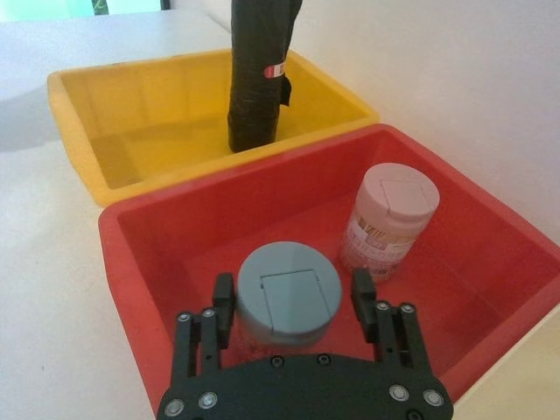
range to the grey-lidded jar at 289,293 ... 0.162 m
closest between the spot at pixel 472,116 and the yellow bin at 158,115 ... The spot at pixel 472,116
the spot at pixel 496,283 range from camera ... 0.240 m
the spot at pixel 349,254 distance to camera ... 0.248 m
